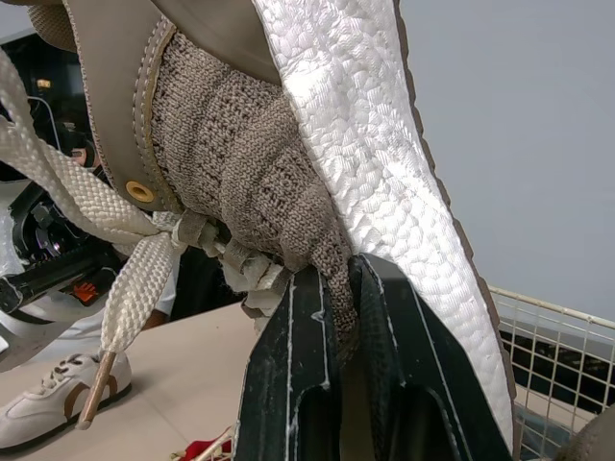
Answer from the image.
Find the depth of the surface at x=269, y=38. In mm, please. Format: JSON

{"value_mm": 88}

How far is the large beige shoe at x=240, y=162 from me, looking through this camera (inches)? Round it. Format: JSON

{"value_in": 4}

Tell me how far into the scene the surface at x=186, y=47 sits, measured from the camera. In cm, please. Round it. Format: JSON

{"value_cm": 9}

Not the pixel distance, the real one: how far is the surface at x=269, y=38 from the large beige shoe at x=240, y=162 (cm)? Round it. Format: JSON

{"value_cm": 3}

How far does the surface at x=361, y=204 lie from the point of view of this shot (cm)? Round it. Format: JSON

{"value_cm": 10}

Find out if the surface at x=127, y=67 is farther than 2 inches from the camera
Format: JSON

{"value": true}

